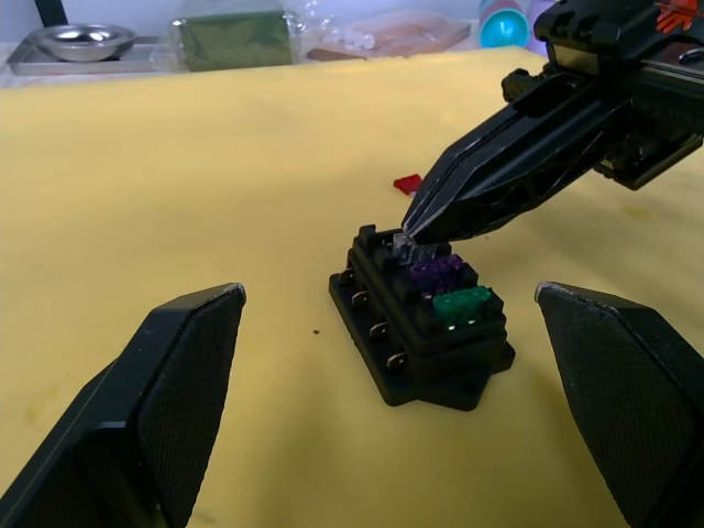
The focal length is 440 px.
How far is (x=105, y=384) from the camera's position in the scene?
61 mm

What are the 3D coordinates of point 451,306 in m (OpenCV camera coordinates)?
(0.035, 0.015, 0.140)

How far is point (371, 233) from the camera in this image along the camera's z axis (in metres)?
0.175

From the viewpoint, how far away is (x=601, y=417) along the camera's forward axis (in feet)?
0.254

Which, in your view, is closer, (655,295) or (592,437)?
(592,437)

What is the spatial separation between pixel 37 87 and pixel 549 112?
45.2 centimetres

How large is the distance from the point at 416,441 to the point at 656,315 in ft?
0.283

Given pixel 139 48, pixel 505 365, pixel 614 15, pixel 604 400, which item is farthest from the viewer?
pixel 139 48

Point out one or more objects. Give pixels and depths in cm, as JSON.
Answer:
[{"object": "green fuse", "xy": [461, 301], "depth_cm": 14.1}, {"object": "purple fuse", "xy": [436, 270], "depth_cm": 15.3}, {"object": "red fuse", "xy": [408, 183], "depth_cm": 26.5}, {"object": "pale grey fuse", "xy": [402, 238], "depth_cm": 16.5}]

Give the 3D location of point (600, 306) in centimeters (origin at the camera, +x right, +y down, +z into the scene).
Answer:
(4.8, 0.9, 7.9)

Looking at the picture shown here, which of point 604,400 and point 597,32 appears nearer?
point 604,400

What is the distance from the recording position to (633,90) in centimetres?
13.1

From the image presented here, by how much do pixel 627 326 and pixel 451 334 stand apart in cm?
7.2

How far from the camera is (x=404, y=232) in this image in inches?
6.41

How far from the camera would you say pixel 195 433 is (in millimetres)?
72

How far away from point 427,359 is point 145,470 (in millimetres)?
99

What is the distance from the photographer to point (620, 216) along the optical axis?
9.88 inches

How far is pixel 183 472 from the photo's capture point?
2.67 inches
